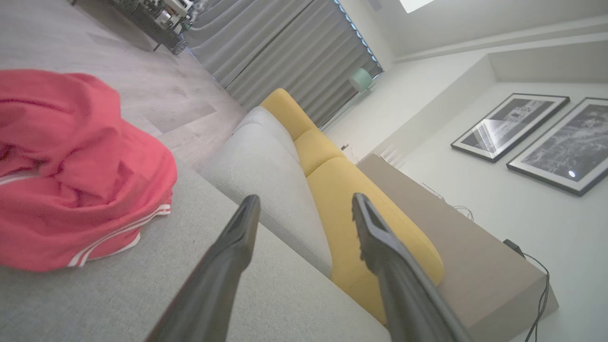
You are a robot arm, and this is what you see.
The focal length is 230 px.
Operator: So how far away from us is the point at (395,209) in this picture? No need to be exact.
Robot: Somewhere near 98 cm.
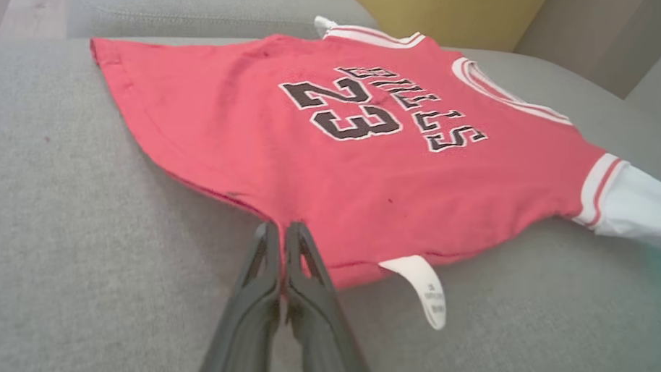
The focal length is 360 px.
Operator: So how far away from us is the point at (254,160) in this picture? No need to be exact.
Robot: Somewhere near 21 cm.
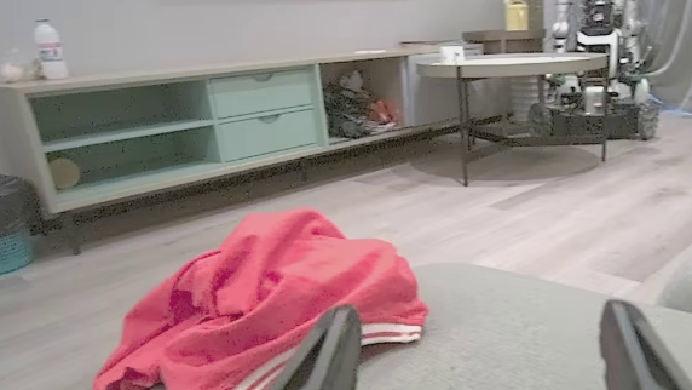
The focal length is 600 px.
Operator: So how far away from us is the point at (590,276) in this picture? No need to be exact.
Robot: Somewhere near 134 cm.
